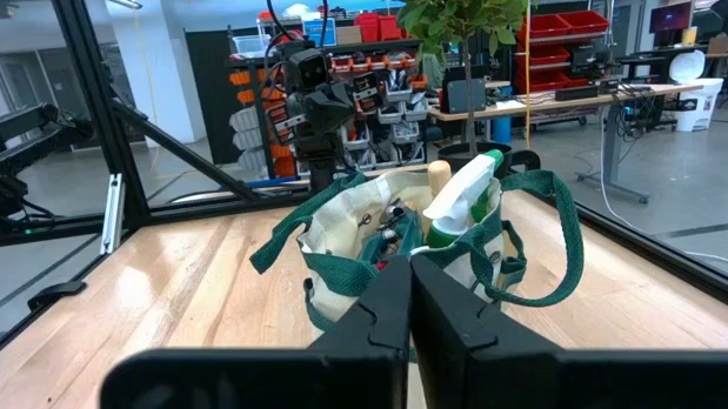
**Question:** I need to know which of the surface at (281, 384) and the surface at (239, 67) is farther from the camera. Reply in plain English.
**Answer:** Farther: the surface at (239, 67)

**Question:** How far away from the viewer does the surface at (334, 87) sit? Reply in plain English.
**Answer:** Roughly 22.3 in from the viewpoint.

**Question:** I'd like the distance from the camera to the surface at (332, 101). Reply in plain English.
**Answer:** About 21.4 in.

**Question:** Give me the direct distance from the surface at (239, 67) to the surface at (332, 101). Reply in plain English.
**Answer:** approx 86.6 in

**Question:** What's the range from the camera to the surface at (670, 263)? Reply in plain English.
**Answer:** Maybe 16.1 in.

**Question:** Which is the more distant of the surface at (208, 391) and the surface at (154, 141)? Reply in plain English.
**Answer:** The surface at (154, 141) is the more distant one.

